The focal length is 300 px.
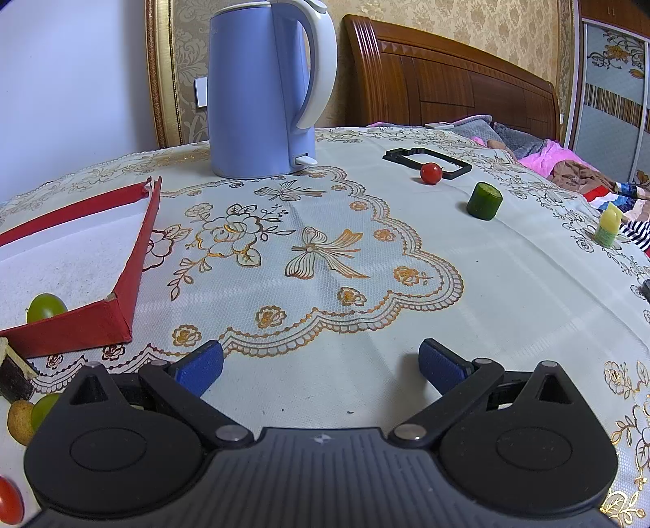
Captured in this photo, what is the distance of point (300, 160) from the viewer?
14.24 inches

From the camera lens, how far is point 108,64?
1.905 feet

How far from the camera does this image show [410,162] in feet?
1.312

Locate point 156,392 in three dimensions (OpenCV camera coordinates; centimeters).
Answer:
(-4.4, 3.3, 6.9)

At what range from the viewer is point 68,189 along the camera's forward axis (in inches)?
15.41

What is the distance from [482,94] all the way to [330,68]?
129.4 centimetres

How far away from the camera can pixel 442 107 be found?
1.038m

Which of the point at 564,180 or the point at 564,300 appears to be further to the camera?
the point at 564,180

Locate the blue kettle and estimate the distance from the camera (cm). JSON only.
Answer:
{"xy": [260, 94], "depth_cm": 30.5}

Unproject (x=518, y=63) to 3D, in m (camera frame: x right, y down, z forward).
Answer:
(1.223, -1.277, 1.244)

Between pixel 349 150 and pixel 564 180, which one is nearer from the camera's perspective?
pixel 349 150

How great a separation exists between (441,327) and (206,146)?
1.731 ft

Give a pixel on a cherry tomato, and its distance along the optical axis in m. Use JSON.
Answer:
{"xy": [431, 173], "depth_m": 0.340}

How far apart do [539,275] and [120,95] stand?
3.451 ft

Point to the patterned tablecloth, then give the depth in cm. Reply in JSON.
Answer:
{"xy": [325, 252], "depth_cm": 23.0}

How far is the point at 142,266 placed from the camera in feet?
0.678

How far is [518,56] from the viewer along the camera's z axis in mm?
1214

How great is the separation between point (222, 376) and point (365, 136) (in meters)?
0.509

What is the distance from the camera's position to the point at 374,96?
2.906 feet

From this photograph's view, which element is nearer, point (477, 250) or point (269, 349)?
point (269, 349)
